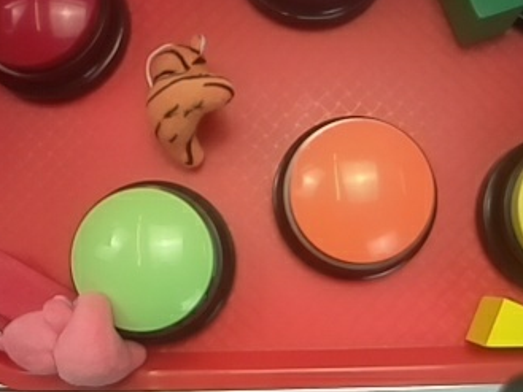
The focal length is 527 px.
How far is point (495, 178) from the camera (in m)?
0.281
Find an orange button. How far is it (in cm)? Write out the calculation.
Pixel: (355, 193)
Opposite edges: (357, 116), (357, 276)
Apparent size = 276 - 116 = 160 px
Physical size: about 8.1 cm
Depth = focal length * physical size / apparent size = 527 * 8.1 / 160 = 26.7 cm
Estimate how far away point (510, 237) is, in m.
0.270
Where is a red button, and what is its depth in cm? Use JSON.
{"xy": [46, 12], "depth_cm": 25.8}
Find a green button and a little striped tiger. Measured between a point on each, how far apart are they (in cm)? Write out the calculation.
Green button: at (148, 257), depth: about 25.5 cm
Little striped tiger: at (188, 97), depth: about 24.6 cm
Gap in the image plane: about 7.8 cm
Depth gap = 25.5 - 24.6 = 0.9 cm
Straight-line distance = sqrt(gap in the image plane^2 + depth gap^2) = sqrt(7.8^2 + 0.9^2) = 7.9 cm
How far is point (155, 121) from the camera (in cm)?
25.5
